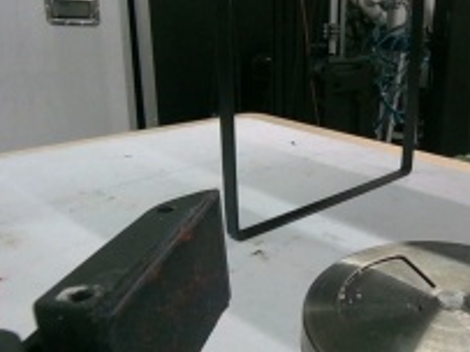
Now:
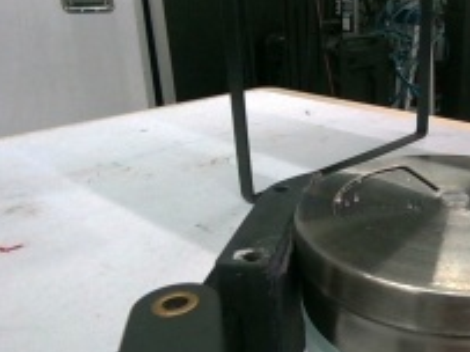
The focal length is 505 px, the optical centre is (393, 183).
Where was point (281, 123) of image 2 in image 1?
[267, 154]
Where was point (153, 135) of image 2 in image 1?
[138, 162]
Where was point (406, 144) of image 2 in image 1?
[391, 181]
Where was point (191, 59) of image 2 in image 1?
[174, 74]
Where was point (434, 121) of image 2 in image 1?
[418, 156]
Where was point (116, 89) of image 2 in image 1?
[97, 102]
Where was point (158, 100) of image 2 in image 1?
[139, 116]
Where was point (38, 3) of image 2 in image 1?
[22, 14]
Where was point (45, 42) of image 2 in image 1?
[26, 53]
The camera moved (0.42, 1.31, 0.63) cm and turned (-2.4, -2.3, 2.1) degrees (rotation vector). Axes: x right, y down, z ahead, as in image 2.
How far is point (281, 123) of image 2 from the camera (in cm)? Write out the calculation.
Match in image 1: (267, 154)
Lens distortion: small
Without the rotation = (267, 154) rotated by (2.4, 2.3, -2.1) degrees = (287, 137)
Parallax in y = 137 - 123 = 14 px
Pixels from centre = 137 - 183 = -46 px
Depth = (focal length * move down - pixels from centre * move ahead) / parallax = (505 * 1.31 - (-46) * 0.63) / 14 = (661.55 - (-28.98)) / 14 = 690.53 / 14 = 49.3 cm
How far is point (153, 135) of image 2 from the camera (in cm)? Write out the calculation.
Match in image 1: (138, 162)
Lens distortion: small
Without the rotation = (138, 162) rotated by (2.4, 2.3, -2.1) degrees = (161, 150)
Parallax in y = 150 - 135 = 15 px
Pixels from centre = 150 - 183 = -33 px
Depth = (focal length * move down - pixels from centre * move ahead) / parallax = (505 * 1.31 - (-33) * 0.63) / 15 = (661.55 - (-20.79)) / 15 = 682.34 / 15 = 45.5 cm
